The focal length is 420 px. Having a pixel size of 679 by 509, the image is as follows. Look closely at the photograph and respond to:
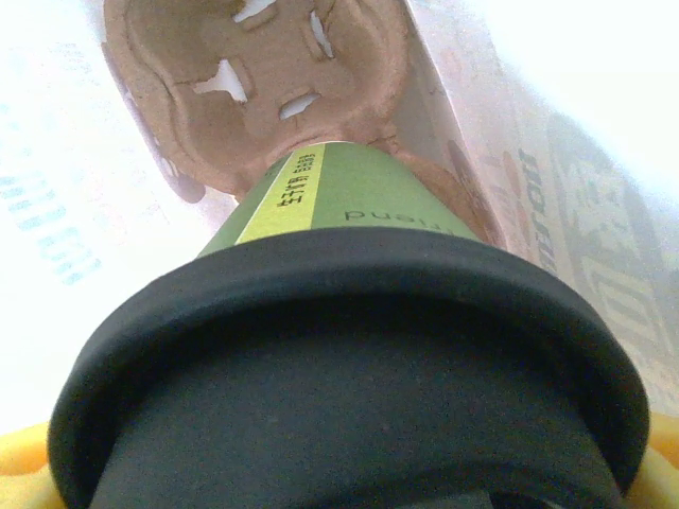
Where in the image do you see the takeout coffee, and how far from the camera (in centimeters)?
(350, 202), 8.2 centimeters

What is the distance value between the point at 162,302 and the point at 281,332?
0.053ft

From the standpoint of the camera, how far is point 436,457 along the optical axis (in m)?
0.045

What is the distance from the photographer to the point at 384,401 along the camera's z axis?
0.163 feet

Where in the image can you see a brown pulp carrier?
[255, 52]

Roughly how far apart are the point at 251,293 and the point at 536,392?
0.134 ft

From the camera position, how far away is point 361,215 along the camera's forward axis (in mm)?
73

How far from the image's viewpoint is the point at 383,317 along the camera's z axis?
0.190ft

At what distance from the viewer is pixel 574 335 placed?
0.199ft

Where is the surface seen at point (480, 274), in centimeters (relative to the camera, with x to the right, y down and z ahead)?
(1.8, 0.2, 5.5)

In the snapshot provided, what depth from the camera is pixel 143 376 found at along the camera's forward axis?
63mm

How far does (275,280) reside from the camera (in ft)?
0.175

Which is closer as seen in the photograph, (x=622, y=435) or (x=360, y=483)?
(x=360, y=483)

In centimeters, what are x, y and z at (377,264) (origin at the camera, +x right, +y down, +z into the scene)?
(0.5, 0.1, 5.3)

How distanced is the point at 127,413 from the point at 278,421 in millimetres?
29

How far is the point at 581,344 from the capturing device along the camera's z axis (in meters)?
0.062

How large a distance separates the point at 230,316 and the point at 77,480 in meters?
0.032

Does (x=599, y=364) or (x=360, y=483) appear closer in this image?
(x=360, y=483)
